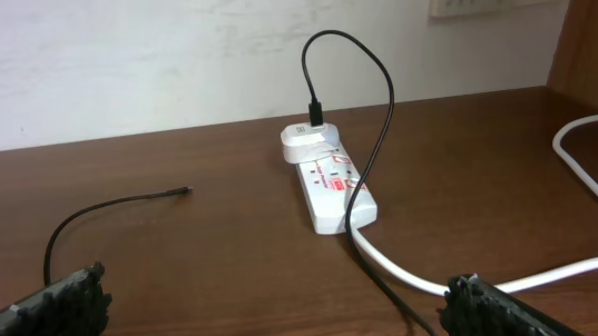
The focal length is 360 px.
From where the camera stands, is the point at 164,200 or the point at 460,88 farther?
the point at 460,88

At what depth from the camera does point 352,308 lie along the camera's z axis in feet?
0.958

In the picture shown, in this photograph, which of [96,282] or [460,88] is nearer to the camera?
[96,282]

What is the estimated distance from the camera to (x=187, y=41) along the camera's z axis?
543 millimetres

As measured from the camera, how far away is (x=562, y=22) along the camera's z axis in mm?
635

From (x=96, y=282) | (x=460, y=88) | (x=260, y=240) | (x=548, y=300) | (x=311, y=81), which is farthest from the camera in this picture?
(x=460, y=88)

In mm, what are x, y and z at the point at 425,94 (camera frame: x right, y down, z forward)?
(227, -134, 660)

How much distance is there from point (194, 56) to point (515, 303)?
1.837 ft

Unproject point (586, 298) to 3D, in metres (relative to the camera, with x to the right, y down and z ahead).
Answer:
(0.219, 0.100, 0.291)

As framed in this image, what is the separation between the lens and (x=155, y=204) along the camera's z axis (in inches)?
16.71

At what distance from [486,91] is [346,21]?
0.997 ft

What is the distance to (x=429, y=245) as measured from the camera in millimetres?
348

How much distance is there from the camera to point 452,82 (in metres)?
0.659

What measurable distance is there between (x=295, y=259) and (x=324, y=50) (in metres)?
0.376

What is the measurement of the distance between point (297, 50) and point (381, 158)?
8.95 inches

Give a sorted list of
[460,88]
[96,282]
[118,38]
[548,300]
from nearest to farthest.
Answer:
1. [96,282]
2. [548,300]
3. [118,38]
4. [460,88]

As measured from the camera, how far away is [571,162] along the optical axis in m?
0.450

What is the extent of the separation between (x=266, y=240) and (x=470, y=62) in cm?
50.7

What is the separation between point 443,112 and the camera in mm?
608

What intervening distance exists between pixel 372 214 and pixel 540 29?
518mm

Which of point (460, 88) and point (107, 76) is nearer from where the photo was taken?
point (107, 76)

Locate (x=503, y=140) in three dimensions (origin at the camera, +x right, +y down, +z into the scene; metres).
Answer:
(0.283, -0.038, 0.514)

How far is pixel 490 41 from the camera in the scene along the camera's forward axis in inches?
24.80
